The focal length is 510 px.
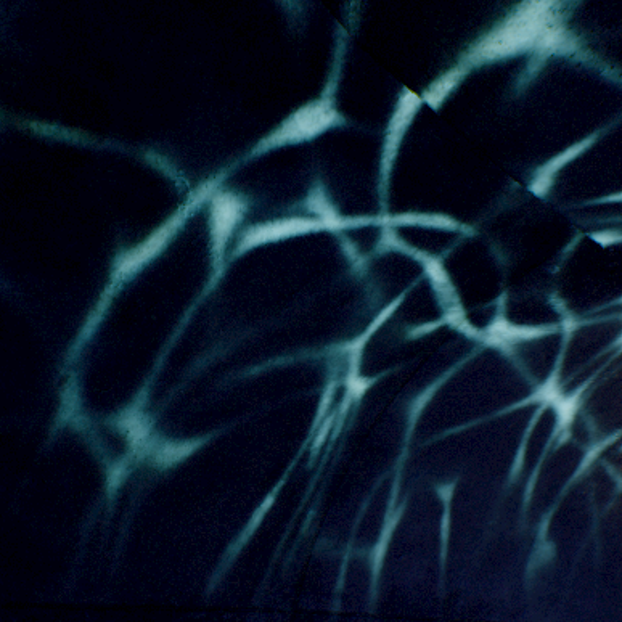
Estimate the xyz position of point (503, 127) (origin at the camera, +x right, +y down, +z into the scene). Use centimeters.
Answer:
(54, -50, 162)

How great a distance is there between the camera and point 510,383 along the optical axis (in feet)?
9.13

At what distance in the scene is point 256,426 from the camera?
92.5 inches

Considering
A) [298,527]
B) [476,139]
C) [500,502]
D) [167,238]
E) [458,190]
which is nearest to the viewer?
[476,139]

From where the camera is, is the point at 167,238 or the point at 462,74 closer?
the point at 462,74

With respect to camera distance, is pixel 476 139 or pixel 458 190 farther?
pixel 458 190

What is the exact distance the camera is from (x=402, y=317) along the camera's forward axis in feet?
7.74

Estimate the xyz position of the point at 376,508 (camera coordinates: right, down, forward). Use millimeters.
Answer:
(368, 1126, 2830)

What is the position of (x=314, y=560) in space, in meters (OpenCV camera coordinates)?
(0.02, 1.39, 2.71)

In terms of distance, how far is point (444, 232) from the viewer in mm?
2085

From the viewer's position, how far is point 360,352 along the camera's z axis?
2407 millimetres

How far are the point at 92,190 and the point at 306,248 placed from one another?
0.77 meters

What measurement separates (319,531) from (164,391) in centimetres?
128

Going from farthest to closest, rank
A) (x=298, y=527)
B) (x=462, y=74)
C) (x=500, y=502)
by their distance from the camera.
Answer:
(x=500, y=502)
(x=298, y=527)
(x=462, y=74)

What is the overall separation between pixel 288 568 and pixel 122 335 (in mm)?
1604

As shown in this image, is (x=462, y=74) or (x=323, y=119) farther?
(x=323, y=119)

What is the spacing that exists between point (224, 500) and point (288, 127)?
5.45 feet

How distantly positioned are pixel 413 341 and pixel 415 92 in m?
1.23

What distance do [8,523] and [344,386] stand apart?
1.57 metres

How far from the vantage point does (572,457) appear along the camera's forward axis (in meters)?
3.16

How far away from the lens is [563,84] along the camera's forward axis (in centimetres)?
149

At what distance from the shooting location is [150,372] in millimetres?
2004

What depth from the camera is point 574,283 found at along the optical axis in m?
2.42
